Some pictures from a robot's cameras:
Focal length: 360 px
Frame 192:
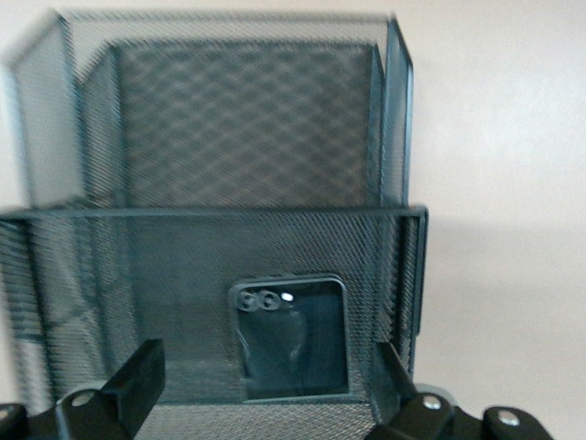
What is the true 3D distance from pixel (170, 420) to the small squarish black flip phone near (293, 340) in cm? 16.3
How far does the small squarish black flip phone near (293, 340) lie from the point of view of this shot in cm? 22.9
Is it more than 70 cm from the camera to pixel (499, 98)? No.
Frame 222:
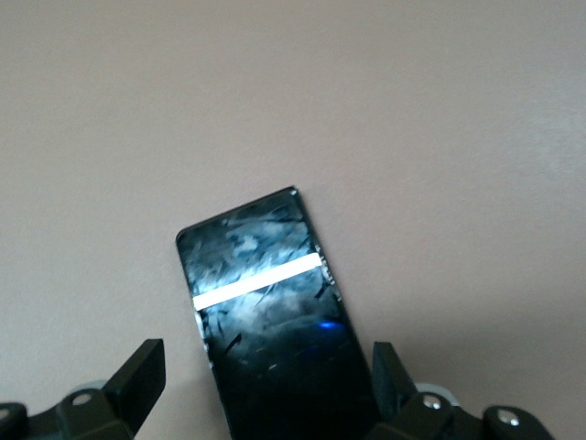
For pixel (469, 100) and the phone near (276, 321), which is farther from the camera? pixel (469, 100)
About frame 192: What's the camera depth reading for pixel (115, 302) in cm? 32.5
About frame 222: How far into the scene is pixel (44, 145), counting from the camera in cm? 22.6
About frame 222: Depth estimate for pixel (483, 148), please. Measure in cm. 19.8
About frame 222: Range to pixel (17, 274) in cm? 20.7
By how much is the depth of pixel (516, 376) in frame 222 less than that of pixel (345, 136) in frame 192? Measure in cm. 17.1
